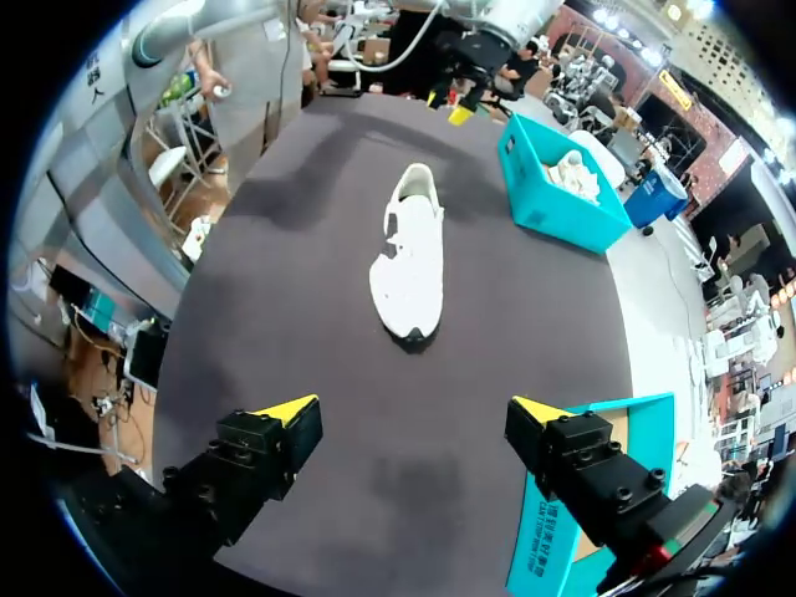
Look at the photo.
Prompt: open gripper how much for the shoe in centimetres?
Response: ~9.6 centimetres

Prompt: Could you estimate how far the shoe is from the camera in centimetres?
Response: ~35.8 centimetres

